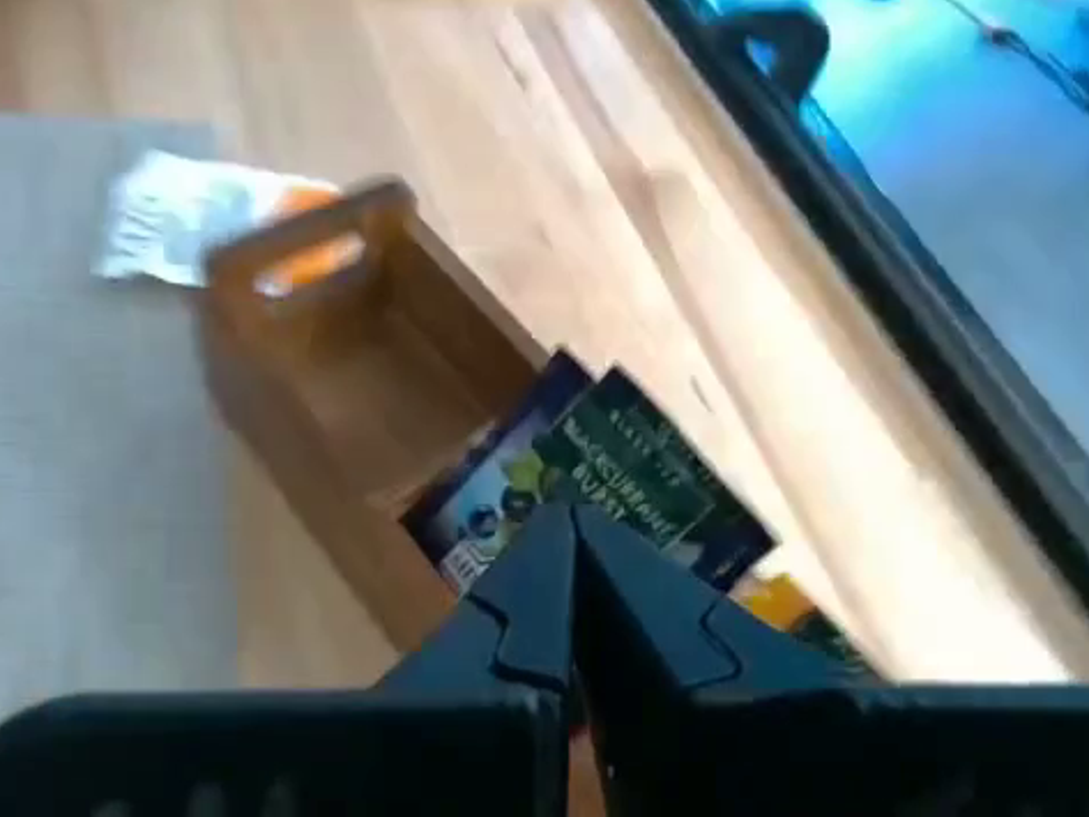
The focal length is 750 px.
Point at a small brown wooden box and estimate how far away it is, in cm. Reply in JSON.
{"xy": [364, 369], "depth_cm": 26.6}
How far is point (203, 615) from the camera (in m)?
0.213
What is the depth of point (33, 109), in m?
0.303
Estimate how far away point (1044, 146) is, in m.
2.263
